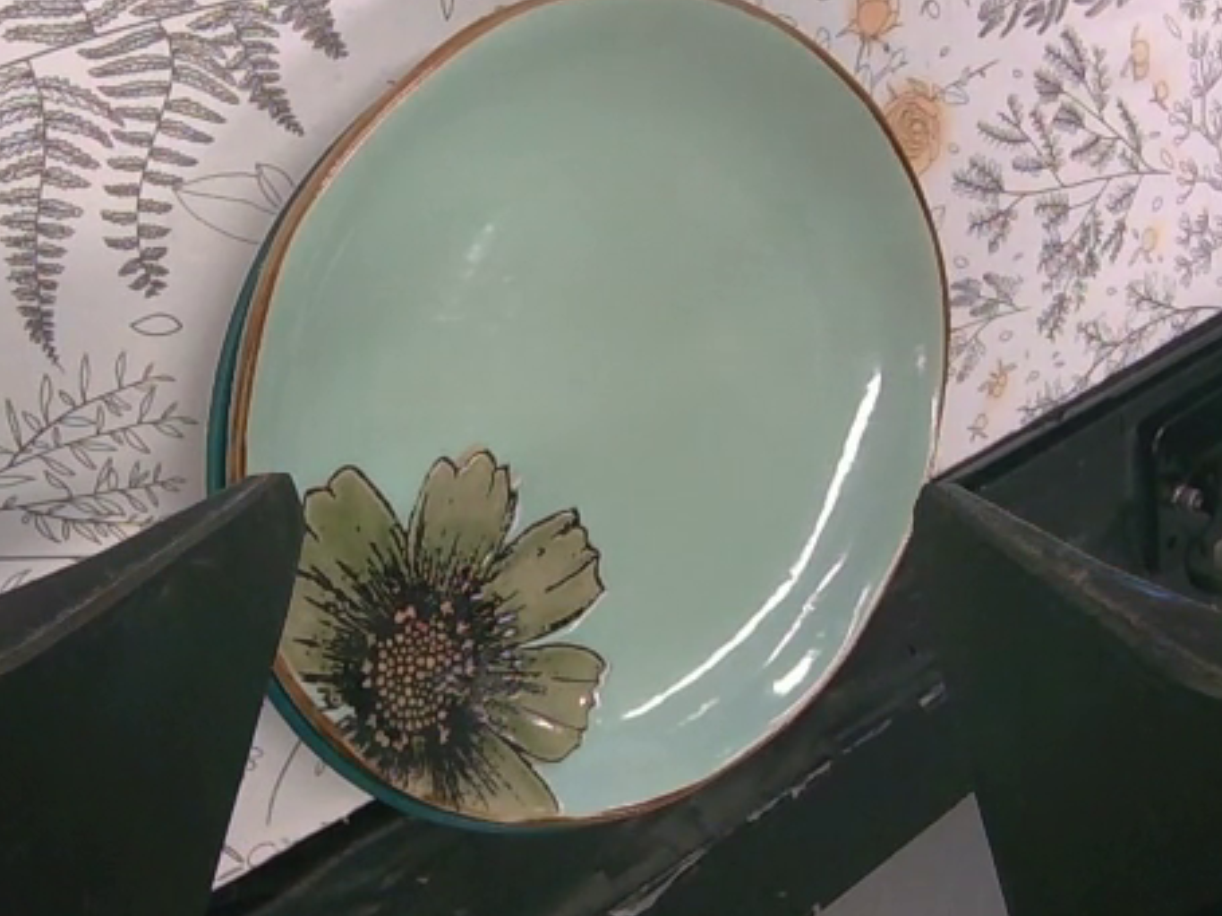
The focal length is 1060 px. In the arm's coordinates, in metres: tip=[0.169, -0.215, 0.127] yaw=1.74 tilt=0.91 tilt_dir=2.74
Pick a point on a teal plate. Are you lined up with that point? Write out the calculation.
Teal plate: pixel (589, 337)
Where the gripper would land if it went straight down: (362, 411)
Gap right in the image ≈ 0.058 m
Gap up in the image ≈ 0.012 m
Image right, in the arm's axes = (cos(yaw), sin(yaw)) = (cos(1.74), sin(1.74)) = (-0.168, 0.986)
Image up, in the arm's axes = (-sin(yaw), cos(yaw)) = (-0.986, -0.168)
Move = gap right × image right + gap up × image up = 0.058 × (-0.168, 0.986) + 0.012 × (-0.986, -0.168) = (-0.022, 0.055) m
New position = tip + move = (0.169, -0.215) + (-0.022, 0.055) = (0.147, -0.160) m
Length of the move = √((-0.022)² + 0.055²) = 0.059 m
Lined up (within 0.02 m)? 0.059 ≥ 0.02, so no
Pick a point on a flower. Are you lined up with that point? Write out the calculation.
Flower: pixel (423, 619)
Where the gripper would land if it went straight down: (362, 411)
Gap right in the image ≈ 0.012 m
Gap up in the image ≈ -0.049 m
Image right, in the arm's axes = (cos(yaw), sin(yaw)) = (cos(1.74), sin(1.74)) = (-0.168, 0.986)
Image up, in the arm's axes = (-sin(yaw), cos(yaw)) = (-0.986, -0.168)
Move = gap right × image right + gap up × image up = 0.012 × (-0.168, 0.986) + (-0.049) × (-0.986, -0.168) = (0.046, 0.020) m
New position = tip + move = (0.169, -0.215) + (0.046, 0.020) = (0.215, -0.195) m
Length of the move = √(0.046² + 0.020²) = 0.050 m
Lined up (within 0.02 m)? 0.050 ≥ 0.02, so no
